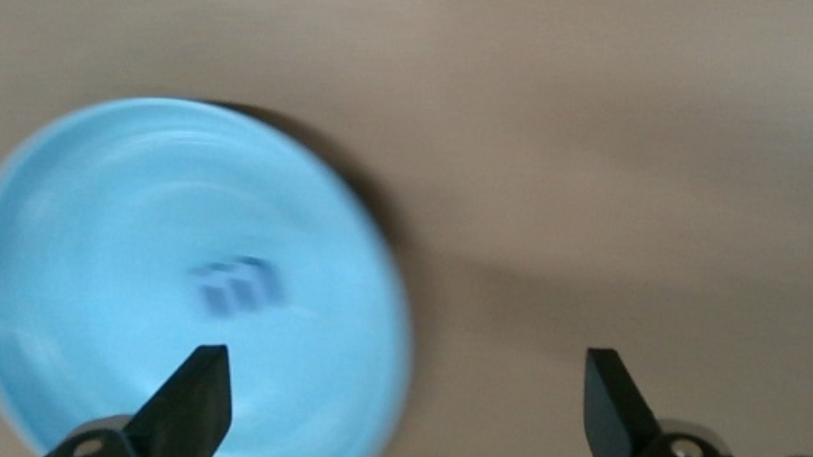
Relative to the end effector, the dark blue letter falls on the left.
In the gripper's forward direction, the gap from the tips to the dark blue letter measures 10.6 cm.
